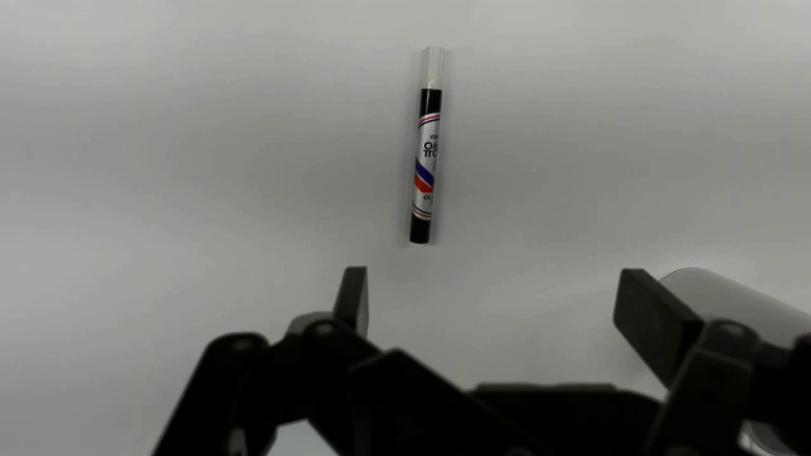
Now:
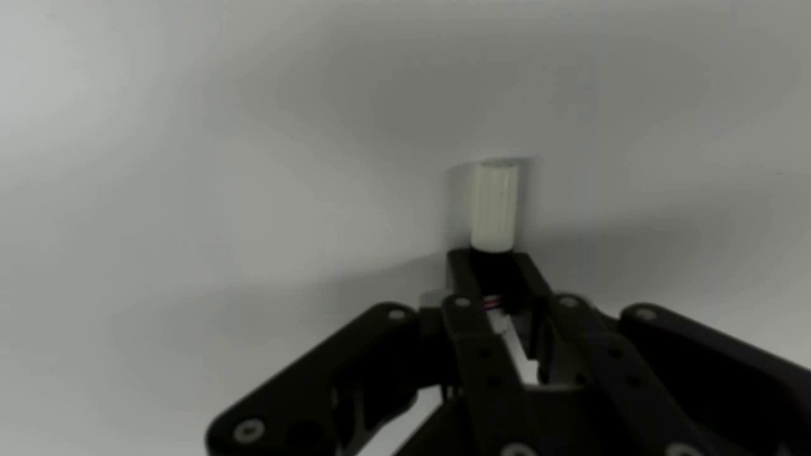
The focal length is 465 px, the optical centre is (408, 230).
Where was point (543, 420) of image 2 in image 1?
on the gripper
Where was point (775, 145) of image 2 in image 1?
[556, 60]
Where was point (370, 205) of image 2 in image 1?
[365, 66]
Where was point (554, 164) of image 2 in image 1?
[453, 55]
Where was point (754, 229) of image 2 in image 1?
[549, 103]
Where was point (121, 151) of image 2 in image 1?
[251, 22]
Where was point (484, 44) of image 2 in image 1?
out of view
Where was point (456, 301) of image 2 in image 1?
on the gripper
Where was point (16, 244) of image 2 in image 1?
[187, 64]
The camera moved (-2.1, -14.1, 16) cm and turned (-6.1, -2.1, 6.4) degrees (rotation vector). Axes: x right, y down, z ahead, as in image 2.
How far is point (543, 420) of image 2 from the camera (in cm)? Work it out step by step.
Match in image 1: it moves with the camera, so can't triangulate
Estimated depth ≈ 8.7 cm
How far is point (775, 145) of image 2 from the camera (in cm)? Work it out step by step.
Match in image 1: (556, 60)
Lens distortion: small
Corrected for the turn = (556, 60) rotated by (6.1, 2.1, -6.4) degrees = (559, -19)
Parallax in x = 559 - 775 = -216 px
Pixels from centre = 559 - 408 = 151 px
Depth = (focal length · move right - pixels from centre · move ahead) / parallax = (465 · (-2.1) - 151 · 16) / (-216) = (-976.5 - 2416) / (-216) = -3392.5 / (-216) = 15.7 cm
